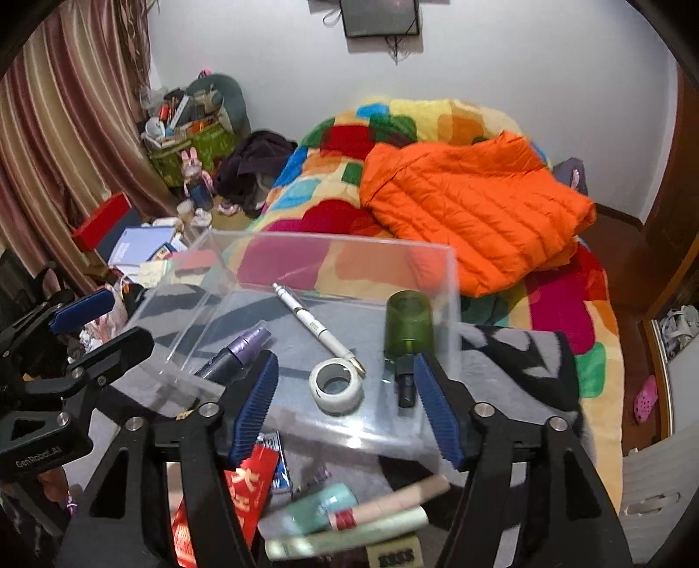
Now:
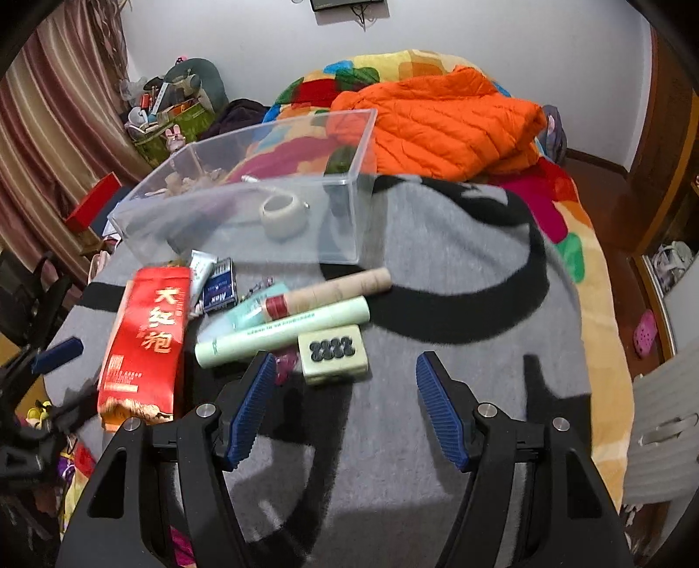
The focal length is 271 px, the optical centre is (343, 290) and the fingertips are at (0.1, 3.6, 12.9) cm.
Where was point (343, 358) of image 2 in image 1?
[404, 563]
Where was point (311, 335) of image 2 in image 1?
[379, 548]
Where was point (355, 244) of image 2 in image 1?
[418, 437]
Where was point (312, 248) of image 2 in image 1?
[369, 433]
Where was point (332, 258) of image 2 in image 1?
[392, 452]
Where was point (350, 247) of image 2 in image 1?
[411, 439]
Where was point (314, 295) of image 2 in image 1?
[380, 511]
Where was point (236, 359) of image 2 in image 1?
[305, 558]
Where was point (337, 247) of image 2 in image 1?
[397, 437]
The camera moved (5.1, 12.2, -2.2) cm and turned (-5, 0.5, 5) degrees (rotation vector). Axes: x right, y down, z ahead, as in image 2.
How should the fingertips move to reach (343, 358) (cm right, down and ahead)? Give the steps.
Match in image 1: (404, 563)
Lens distortion: too large to triangulate
Depth ≈ 13.3 cm
Right of the camera ≈ 0.0 cm
Down from the camera ≈ 3.5 cm
From the fingertips = (right, down, depth) - fingertips = (0.0, 3.5, 13.3) - (0.1, 3.6, 12.9) = (-0.1, -0.1, 0.4) cm
Between the fingers? yes
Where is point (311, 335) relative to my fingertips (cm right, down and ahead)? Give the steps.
Match in image 1: (379, 548)
Lens distortion: too large to triangulate
Depth ≈ 14.2 cm
Right of the camera = (x - centre x) × depth / focal length = (311 - 343) × 14.2 / 271 = -1.7 cm
Down from the camera = (y - centre y) × depth / focal length = (335 - 290) × 14.2 / 271 = 2.4 cm
From the fingertips = (right, down, depth) - fingertips = (-1.7, 2.4, 14.2) - (0.1, 3.6, 12.9) = (-1.8, -1.2, 1.3) cm
Between the fingers? no
